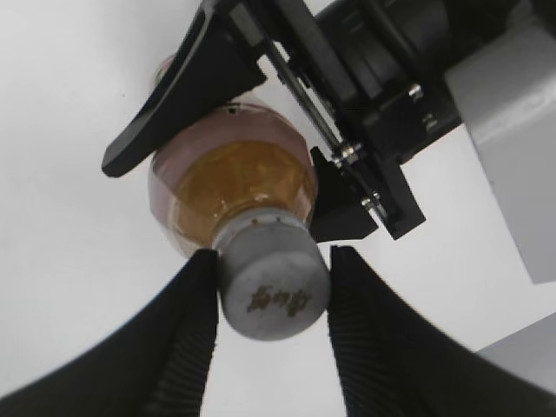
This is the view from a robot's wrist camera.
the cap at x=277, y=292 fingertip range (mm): 15
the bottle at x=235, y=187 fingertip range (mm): 32
